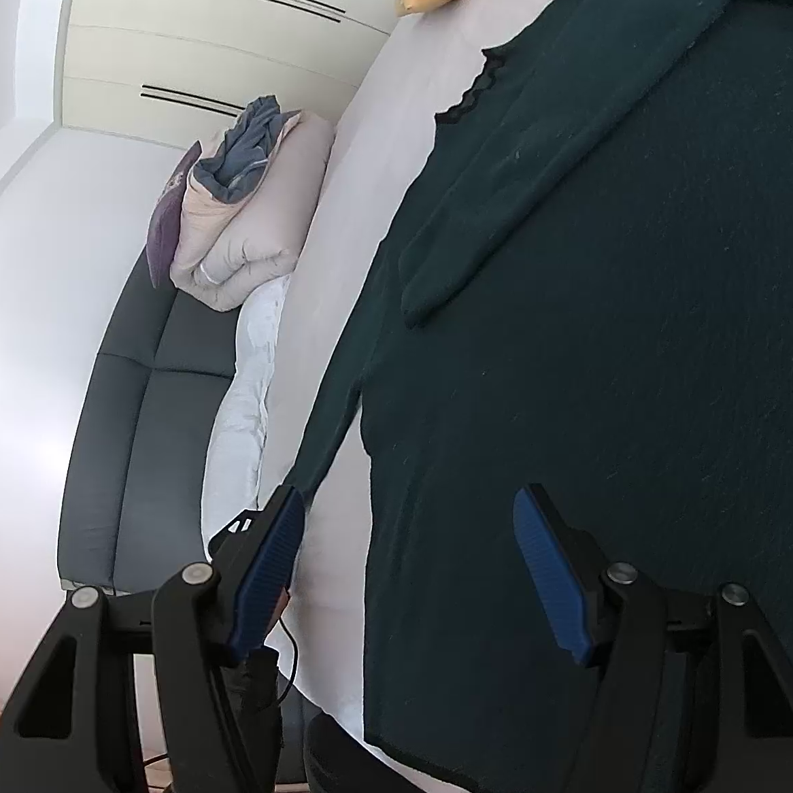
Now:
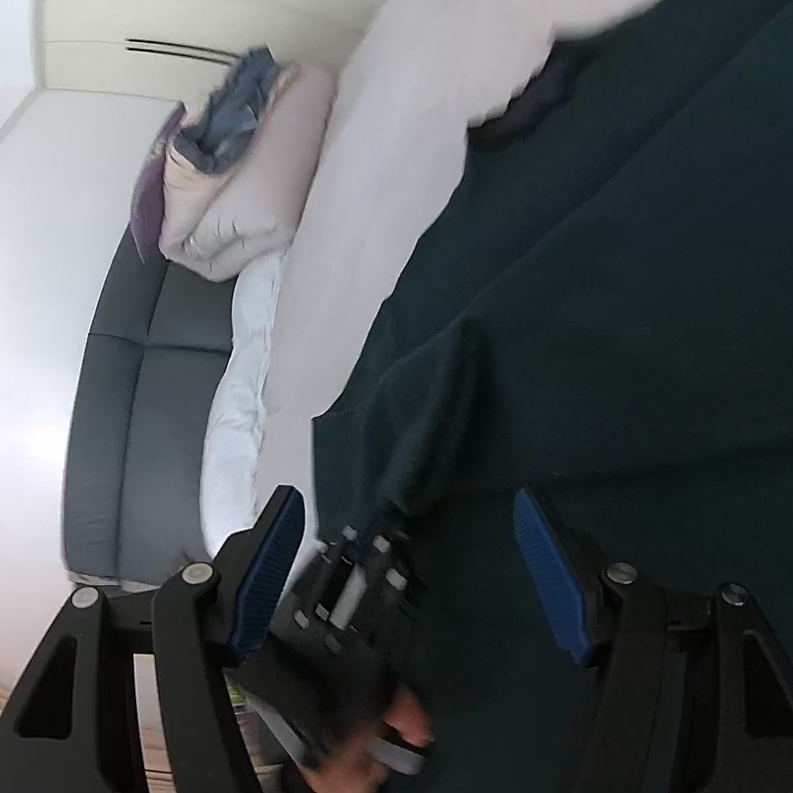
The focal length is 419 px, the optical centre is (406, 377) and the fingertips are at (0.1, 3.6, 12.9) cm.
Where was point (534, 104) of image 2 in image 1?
[474, 92]
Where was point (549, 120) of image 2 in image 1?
[481, 97]
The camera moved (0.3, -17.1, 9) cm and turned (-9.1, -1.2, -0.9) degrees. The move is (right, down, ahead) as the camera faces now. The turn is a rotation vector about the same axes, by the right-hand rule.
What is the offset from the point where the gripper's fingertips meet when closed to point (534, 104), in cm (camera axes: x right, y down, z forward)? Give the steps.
Match in image 1: (474, 92)
Lens distortion: too large to triangulate
Estimated depth ≈ 19.9 cm
Right of the camera ≈ 7.5 cm
Down from the camera ≈ -16.1 cm
From the fingertips = (right, down, depth) - fingertips = (7.5, -16.1, 19.9) - (0.1, 3.6, 12.9) = (7.4, -19.7, 7.0) cm
Between the fingers? no
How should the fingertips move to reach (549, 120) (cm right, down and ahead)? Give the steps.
Match in image 1: (481, 97)
Lens distortion: too large to triangulate
Estimated depth ≈ 18.7 cm
Right of the camera ≈ 7.9 cm
Down from the camera ≈ -14.1 cm
From the fingertips = (right, down, depth) - fingertips = (7.9, -14.1, 18.7) - (0.1, 3.6, 12.9) = (7.8, -17.7, 5.8) cm
Between the fingers? no
